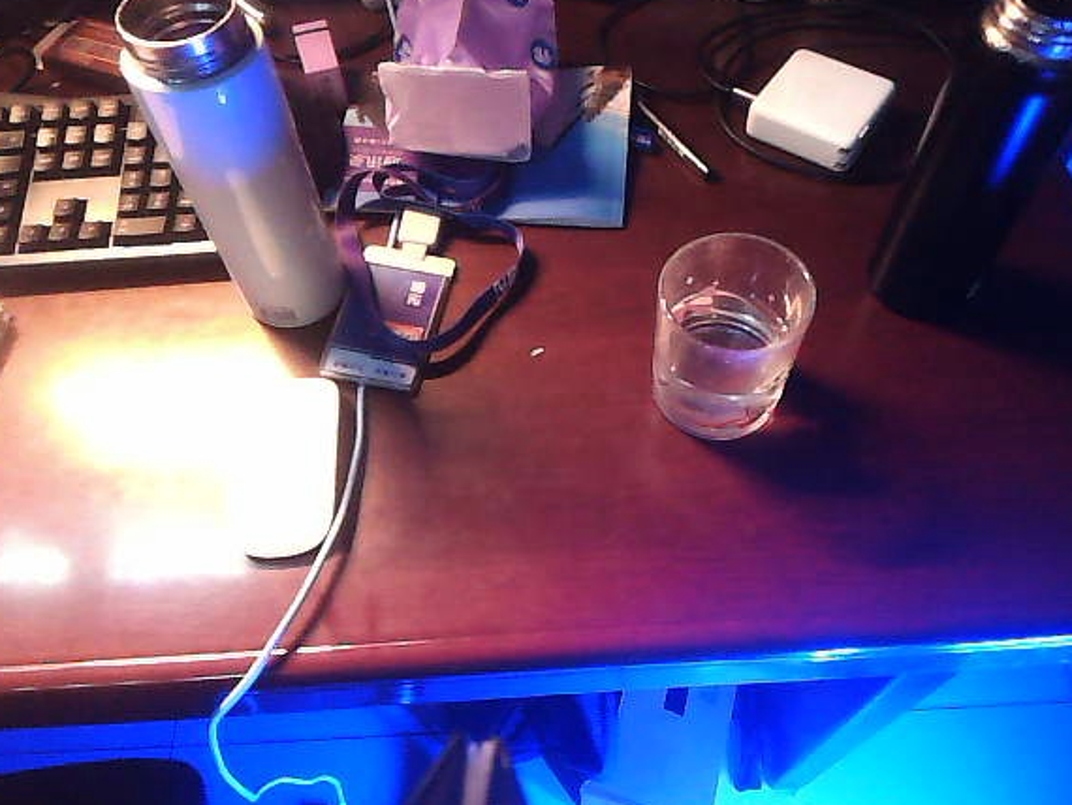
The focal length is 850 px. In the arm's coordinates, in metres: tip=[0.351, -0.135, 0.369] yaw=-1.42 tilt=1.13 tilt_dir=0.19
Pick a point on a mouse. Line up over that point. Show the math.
Mouse: at (296, 467)
Where the gripper would land: below the image
Error right in the image ≈ -0.167 m
Error up in the image ≈ 0.227 m
Image right, in the arm's axes = (cos(yaw), sin(yaw)) = (cos(-1.42), sin(-1.42)) = (0.150, -0.989)
Image up, in the arm's axes = (-sin(yaw), cos(yaw)) = (0.989, 0.150)
Move = error right × image right + error up × image up = -0.167 × (0.150, -0.989) + 0.227 × (0.989, 0.150) = (0.199, 0.199) m
Target = tip + move = (0.351, -0.135) + (0.199, 0.199) = (0.550, 0.064) m
Length of the move = √(0.199² + 0.199²) = 0.281 m
Already lined up (within 0.02 m)? 0.281 ≥ 0.02, so no
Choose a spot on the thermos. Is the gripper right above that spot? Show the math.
Thermos: at (988, 136)
Where the gripper would land: below the image
Error right in the image ≈ 0.199 m
Error up in the image ≈ 0.333 m
Image right, in the arm's axes = (cos(yaw), sin(yaw)) = (cos(-1.42), sin(-1.42)) = (0.150, -0.989)
Image up, in the arm's axes = (-sin(yaw), cos(yaw)) = (0.989, 0.150)
Move = error right × image right + error up × image up = 0.199 × (0.150, -0.989) + 0.333 × (0.989, 0.150) = (0.359, -0.147) m
Target = tip + move = (0.351, -0.135) + (0.359, -0.147) = (0.710, -0.282) m
Length of the move = √(0.359² + (-0.147)²) = 0.388 m
Lined up (within 0.02 m)? 0.388 ≥ 0.02, so no
